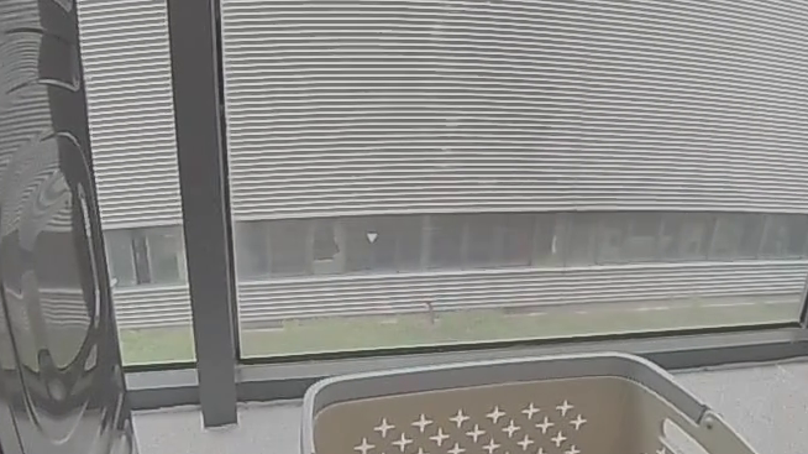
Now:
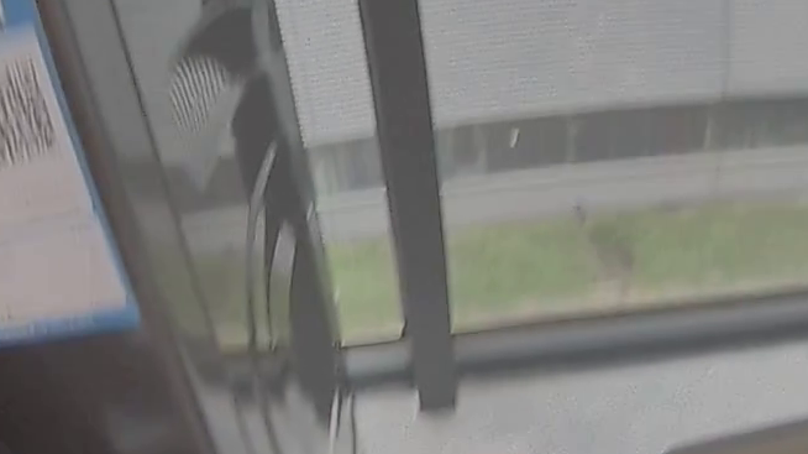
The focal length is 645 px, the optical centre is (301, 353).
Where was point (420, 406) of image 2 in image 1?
[204, 422]
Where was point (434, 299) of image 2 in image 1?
[223, 329]
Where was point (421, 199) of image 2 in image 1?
[214, 235]
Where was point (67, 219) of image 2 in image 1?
out of view
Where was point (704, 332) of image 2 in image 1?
hidden
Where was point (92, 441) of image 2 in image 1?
out of view
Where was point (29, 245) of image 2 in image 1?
out of view
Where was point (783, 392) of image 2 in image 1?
hidden
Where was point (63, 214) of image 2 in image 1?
out of view
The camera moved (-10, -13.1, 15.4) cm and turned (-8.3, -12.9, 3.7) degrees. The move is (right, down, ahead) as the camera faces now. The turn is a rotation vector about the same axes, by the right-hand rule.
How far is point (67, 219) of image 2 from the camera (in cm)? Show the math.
In image 1: out of view, so can't triangulate
Depth by eye: about 17.9 cm
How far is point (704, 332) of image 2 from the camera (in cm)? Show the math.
In image 1: hidden, so can't triangulate
Depth by eye: about 100.1 cm
